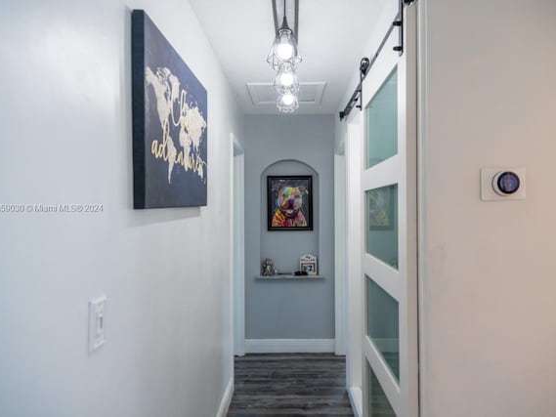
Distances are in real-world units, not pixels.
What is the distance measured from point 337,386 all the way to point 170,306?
210 cm

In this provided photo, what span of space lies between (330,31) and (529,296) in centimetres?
160

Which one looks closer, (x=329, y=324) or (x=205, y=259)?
(x=205, y=259)

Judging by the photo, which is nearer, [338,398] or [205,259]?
[205,259]

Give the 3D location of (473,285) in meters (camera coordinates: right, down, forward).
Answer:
(0.63, 0.25, 1.27)

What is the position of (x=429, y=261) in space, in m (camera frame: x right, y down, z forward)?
(0.49, 0.17, 1.28)

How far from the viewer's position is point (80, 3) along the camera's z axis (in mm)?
925

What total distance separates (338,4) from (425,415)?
1727 mm

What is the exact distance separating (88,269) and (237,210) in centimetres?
289

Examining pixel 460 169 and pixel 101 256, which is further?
pixel 460 169

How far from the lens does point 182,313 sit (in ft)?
5.69

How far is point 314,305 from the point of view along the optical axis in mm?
3924

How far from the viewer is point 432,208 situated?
1279 mm

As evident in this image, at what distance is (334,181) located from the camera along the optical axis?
12.7 ft

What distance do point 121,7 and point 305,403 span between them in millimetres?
2725

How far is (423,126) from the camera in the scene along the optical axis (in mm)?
1307

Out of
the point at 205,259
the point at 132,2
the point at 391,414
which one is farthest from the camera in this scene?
the point at 205,259

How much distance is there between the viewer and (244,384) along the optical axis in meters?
3.23

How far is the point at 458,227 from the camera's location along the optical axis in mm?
1268

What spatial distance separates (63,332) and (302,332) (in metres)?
3.31

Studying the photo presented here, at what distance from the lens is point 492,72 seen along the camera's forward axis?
49.9 inches

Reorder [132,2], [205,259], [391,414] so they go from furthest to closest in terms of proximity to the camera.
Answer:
1. [205,259]
2. [391,414]
3. [132,2]

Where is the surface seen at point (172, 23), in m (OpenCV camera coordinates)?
(-0.42, -0.73, 1.59)
